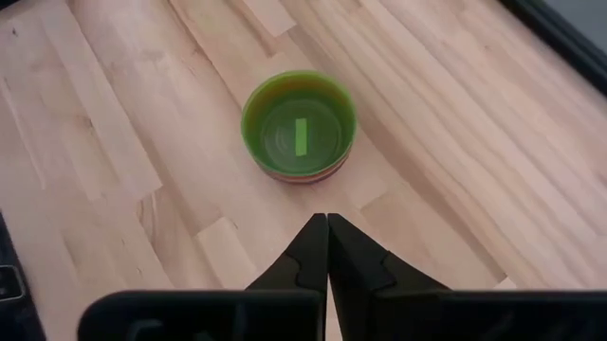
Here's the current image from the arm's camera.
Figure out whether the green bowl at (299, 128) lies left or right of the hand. left
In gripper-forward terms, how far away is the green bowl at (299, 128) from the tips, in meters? 0.257
